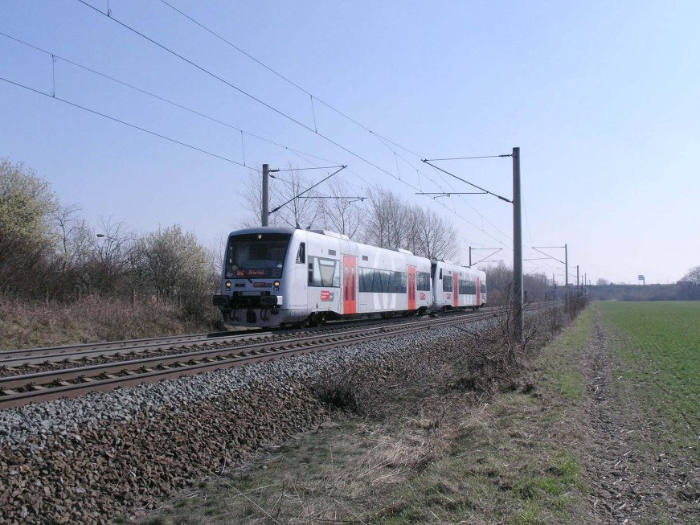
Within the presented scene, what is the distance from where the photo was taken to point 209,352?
13.1m

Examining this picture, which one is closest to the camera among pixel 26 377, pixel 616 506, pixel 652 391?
pixel 616 506

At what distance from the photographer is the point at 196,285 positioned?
2643cm

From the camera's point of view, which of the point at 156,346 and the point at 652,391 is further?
the point at 156,346

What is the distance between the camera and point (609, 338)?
98.5 ft

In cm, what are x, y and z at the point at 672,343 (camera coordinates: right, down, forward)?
(1254, 316, 2517)

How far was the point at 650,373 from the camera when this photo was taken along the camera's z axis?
51.1 ft

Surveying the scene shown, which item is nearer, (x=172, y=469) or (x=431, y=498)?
(x=431, y=498)

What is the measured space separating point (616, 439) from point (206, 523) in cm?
525

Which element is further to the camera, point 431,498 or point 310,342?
point 310,342

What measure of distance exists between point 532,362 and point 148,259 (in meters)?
27.0

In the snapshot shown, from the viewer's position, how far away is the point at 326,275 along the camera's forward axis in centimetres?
2141

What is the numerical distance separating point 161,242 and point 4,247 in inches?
796

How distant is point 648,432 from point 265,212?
17.6m

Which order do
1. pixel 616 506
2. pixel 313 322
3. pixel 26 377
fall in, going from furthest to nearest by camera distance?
pixel 313 322, pixel 26 377, pixel 616 506

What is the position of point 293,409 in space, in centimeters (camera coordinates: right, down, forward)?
(-91, 239, 1046)

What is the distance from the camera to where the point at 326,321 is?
24.2 meters

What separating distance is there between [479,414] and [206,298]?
656 inches

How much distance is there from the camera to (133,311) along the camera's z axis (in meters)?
20.6

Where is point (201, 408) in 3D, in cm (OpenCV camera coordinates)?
(-204, 201, 883)

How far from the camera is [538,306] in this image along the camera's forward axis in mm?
35210

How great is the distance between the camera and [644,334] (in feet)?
107

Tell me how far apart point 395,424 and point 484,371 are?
3583mm
